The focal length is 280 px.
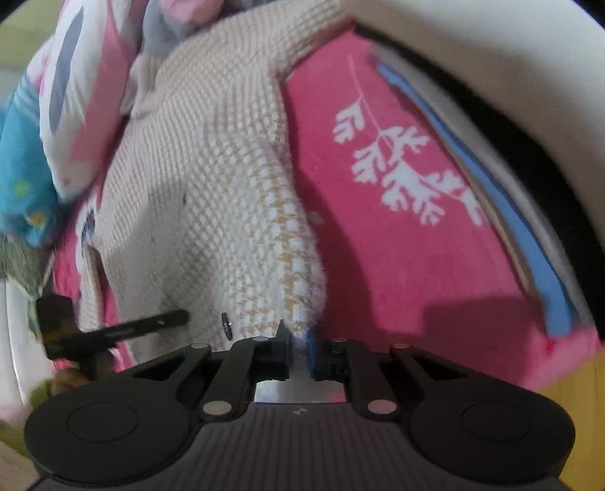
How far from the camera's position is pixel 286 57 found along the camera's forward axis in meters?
0.274

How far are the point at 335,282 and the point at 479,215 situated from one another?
0.432 ft

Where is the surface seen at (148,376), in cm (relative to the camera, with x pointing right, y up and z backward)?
(-4.6, -3.5, -7.0)

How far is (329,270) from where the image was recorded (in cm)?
24.3

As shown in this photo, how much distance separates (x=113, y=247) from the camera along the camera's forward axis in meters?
0.446

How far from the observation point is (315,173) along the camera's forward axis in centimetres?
25.5

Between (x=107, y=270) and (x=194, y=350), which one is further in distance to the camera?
(x=107, y=270)

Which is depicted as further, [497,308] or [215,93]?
[215,93]

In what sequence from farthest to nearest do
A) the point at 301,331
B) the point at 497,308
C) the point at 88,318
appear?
1. the point at 88,318
2. the point at 497,308
3. the point at 301,331

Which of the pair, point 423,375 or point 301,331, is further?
point 301,331

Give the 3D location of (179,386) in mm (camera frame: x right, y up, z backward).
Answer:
(-32, -33, -63)

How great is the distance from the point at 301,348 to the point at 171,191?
305mm

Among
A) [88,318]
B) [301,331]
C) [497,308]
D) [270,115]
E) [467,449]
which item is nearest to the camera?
[467,449]

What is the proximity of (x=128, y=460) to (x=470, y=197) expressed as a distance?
237 mm

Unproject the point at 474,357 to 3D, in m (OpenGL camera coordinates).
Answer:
(0.133, -0.076, -0.180)

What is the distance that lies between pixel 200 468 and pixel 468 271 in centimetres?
21.2

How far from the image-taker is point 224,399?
60 mm

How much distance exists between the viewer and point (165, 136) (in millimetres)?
366

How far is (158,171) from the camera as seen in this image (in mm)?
368

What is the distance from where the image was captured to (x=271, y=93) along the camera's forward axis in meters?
0.254

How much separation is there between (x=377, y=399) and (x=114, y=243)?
536mm

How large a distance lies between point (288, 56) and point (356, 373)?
33.9cm

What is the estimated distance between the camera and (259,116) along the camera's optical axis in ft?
0.833
